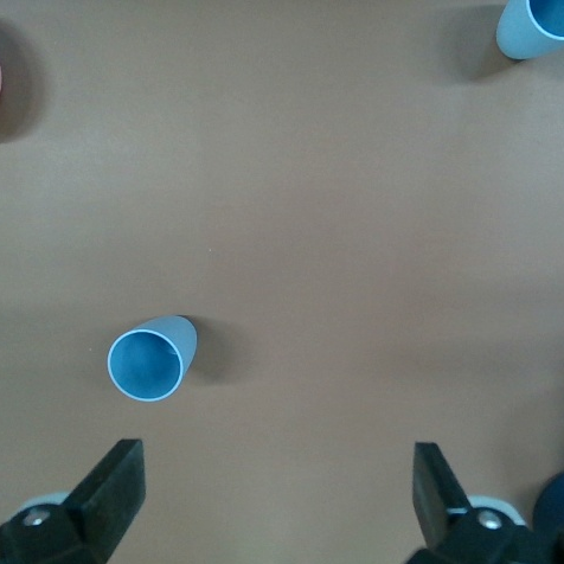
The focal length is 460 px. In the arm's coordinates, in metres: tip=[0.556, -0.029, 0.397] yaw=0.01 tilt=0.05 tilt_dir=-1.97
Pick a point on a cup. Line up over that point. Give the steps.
Cup: pixel (151, 358)
Going straight down, the gripper lands at: (308, 282)
Offset right in the image ~ -0.184 m
Offset up in the image ~ -0.083 m
Image right, in the arm's axes = (cos(yaw), sin(yaw)) = (cos(0.01), sin(0.01)) = (1.000, 0.010)
Image up, in the arm's axes = (-sin(yaw), cos(yaw)) = (-0.010, 1.000)
Move = offset right * image right + offset up * image up = -0.184 * (1.000, 0.010) + (-0.083) * (-0.010, 1.000) = (-0.183, -0.085) m
Target = tip + move = (0.556, -0.029) + (-0.183, -0.085) = (0.373, -0.114) m
Length of the move = sqrt((-0.183)**2 + (-0.085)**2) = 0.202 m
Lined up to begin with (within 0.02 m)? 0.202 >= 0.02, so no
